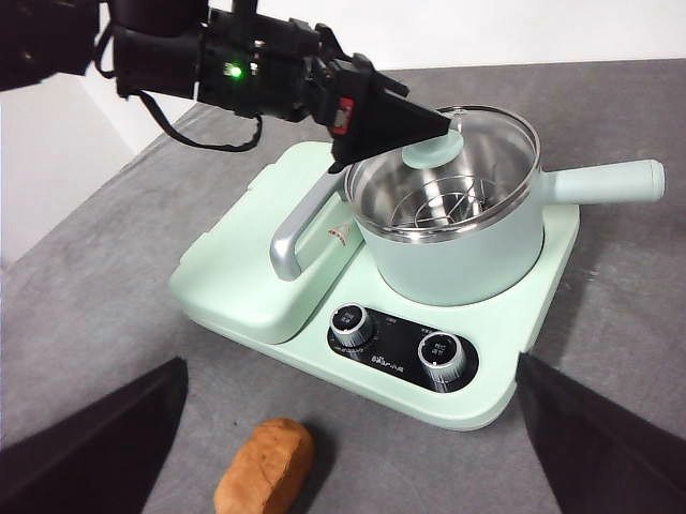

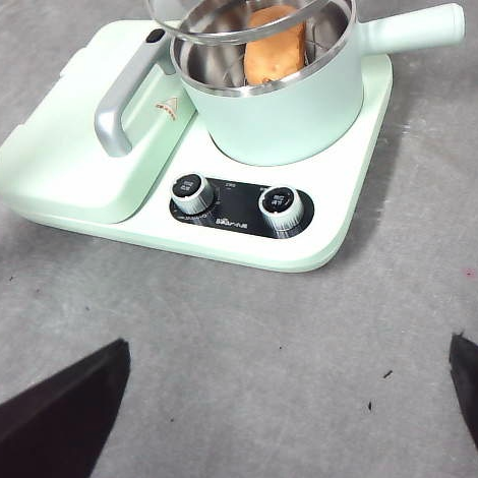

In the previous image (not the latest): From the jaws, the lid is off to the right as seen in the photo.
